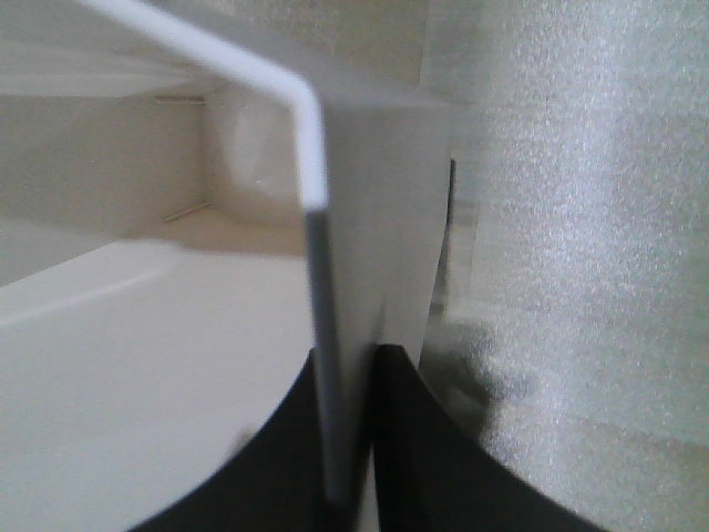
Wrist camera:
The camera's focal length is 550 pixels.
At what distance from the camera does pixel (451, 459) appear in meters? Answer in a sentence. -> It's 0.074 metres away.
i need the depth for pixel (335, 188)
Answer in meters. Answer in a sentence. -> I'd say 0.075 metres.
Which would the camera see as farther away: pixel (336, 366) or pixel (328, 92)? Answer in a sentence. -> Pixel (336, 366) is further away.
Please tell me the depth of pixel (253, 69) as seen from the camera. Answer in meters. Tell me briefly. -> Somewhere near 0.071 metres.
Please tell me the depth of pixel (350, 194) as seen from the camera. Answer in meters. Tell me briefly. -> Roughly 0.083 metres from the viewpoint.
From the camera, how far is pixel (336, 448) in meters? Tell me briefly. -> 0.077 metres, roughly.
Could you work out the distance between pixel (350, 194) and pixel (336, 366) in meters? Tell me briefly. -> ~0.035 metres
